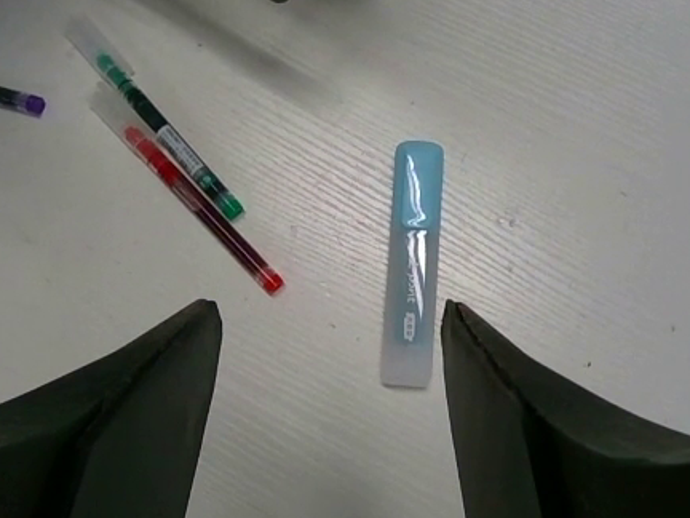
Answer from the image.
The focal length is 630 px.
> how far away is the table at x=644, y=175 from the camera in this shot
Approx. 30.9 cm.
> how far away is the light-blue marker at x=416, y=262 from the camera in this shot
Approx. 30.5 cm.
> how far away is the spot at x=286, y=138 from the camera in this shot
Approx. 32.2 cm.
